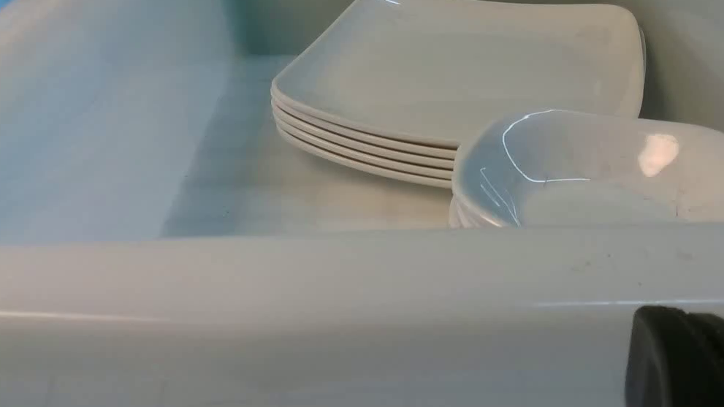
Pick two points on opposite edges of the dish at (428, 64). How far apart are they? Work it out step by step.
True size ~ 23.2 cm
Opposite edges: (297, 57), (642, 85)
Size in the image = sqrt((642 - 297)**2 + (85 - 57)**2) = 346 px
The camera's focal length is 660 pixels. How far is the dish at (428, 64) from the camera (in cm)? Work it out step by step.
Depth = focal length * true size / size in the image = 660 * 23.2 / 346 = 44.3 cm
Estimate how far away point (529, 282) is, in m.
0.14
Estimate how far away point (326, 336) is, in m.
0.14
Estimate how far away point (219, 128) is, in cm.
47.5
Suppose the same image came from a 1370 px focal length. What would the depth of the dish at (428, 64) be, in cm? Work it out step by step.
Depth = focal length * true size / size in the image = 1370 * 23.2 / 346 = 91.9 cm
